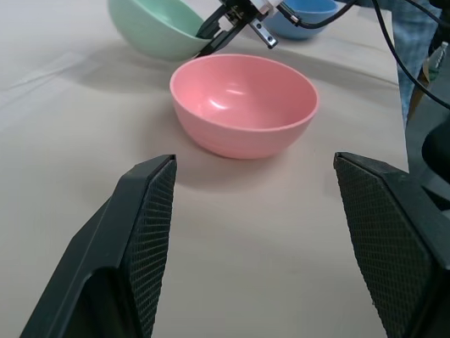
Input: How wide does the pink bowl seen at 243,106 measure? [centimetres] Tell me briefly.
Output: 12.0 cm, roughly.
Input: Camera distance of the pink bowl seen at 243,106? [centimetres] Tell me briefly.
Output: Depth: 35.5 cm.
